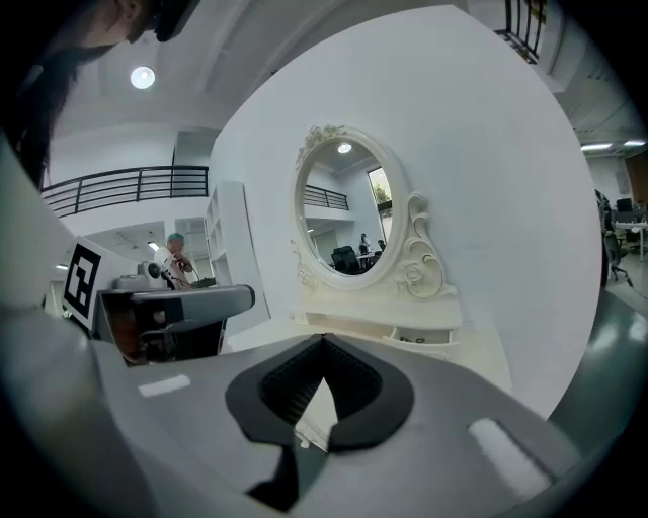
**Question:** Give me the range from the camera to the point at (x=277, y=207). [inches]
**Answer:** 36.6 inches.

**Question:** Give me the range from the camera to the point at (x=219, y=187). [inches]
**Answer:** 44.7 inches.

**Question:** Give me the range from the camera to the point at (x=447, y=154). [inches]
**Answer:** 12.4 inches.

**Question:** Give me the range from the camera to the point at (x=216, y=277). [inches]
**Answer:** 66.0 inches.

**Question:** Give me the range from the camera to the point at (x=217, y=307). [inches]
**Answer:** 4.3 inches.

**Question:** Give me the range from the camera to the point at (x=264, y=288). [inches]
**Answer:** 51.3 inches.

